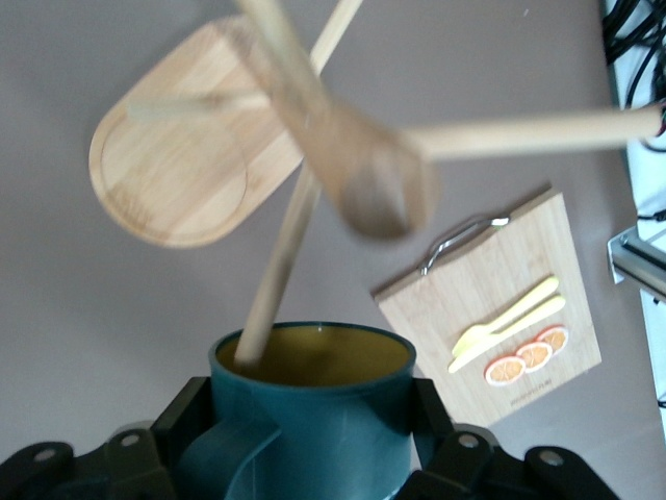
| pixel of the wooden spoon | (276, 277) |
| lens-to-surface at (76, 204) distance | 0.35 metres. |
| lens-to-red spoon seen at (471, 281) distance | Not in frame. |
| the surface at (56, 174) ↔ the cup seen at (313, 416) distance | 0.33 metres. |
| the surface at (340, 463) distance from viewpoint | 0.12 metres. |
